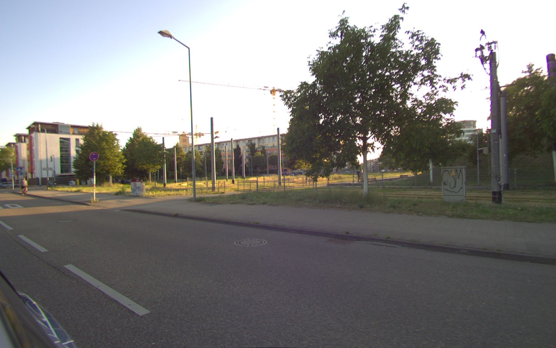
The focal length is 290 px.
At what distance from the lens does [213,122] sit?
2481cm

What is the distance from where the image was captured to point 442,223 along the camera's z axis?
7702 mm

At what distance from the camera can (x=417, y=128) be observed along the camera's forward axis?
11644mm

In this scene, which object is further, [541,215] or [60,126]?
[60,126]

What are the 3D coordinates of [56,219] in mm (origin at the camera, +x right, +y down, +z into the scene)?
(-8584, 1801, 11440)

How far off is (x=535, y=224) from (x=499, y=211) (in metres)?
2.03

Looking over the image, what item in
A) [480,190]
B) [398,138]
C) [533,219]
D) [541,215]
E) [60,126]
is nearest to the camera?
[533,219]

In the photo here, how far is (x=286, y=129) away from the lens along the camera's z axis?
130 ft

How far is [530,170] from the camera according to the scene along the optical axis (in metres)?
25.6

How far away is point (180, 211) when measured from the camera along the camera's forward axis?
12.4m

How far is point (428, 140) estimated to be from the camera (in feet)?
33.3

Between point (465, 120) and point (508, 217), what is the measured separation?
428 centimetres

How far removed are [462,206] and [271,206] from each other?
7226 millimetres

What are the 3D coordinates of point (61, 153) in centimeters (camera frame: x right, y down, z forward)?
(-5302, -471, 7234)

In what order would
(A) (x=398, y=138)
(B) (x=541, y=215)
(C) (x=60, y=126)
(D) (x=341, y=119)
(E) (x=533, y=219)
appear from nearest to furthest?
(E) (x=533, y=219) < (B) (x=541, y=215) < (A) (x=398, y=138) < (D) (x=341, y=119) < (C) (x=60, y=126)

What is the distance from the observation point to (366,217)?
9115 mm

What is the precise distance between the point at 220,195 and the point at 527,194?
1903cm

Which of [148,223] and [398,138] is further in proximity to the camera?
[398,138]

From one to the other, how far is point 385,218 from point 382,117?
527cm

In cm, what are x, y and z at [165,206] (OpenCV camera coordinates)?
(-549, 166, 1470)

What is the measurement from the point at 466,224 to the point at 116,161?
46583mm

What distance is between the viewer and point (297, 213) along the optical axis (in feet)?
34.5
